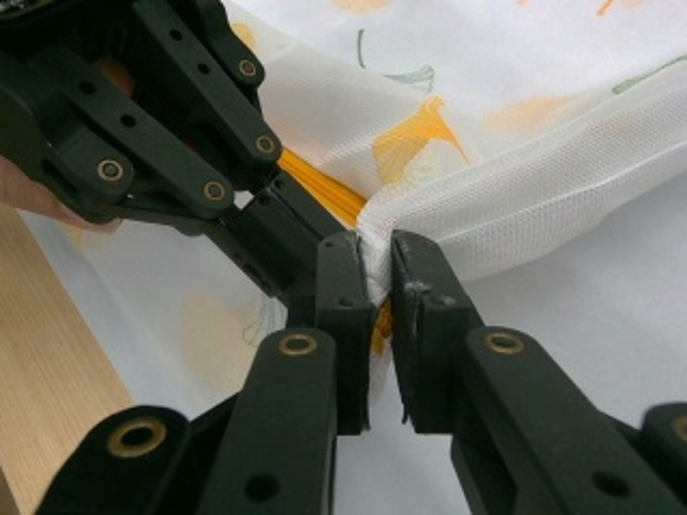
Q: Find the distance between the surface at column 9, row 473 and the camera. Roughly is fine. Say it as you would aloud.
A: Twenty centimetres.
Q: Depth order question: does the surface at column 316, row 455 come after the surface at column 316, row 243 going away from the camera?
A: No.
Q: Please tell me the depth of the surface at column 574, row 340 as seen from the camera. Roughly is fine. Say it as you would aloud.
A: Fifteen centimetres.
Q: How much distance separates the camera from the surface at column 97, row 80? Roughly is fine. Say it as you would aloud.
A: Ten centimetres.
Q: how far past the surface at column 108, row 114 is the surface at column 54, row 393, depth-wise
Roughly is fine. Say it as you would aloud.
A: Eleven centimetres.
